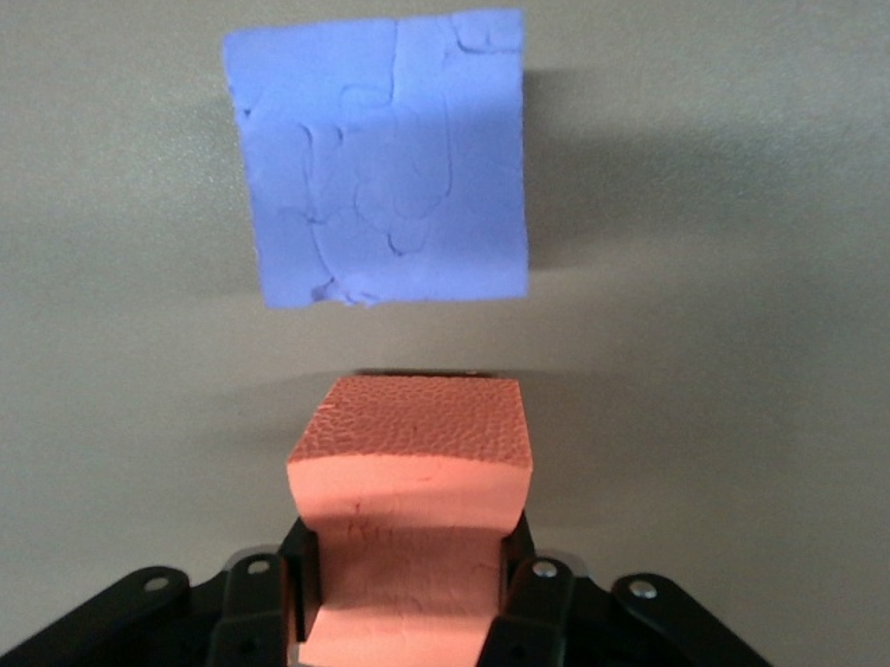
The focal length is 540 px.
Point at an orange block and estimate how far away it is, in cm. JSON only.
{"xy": [409, 468], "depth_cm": 13.4}
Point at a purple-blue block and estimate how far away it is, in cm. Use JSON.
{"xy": [381, 124], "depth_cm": 11.3}
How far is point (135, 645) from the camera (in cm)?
9.8
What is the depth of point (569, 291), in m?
0.18
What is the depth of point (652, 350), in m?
0.19
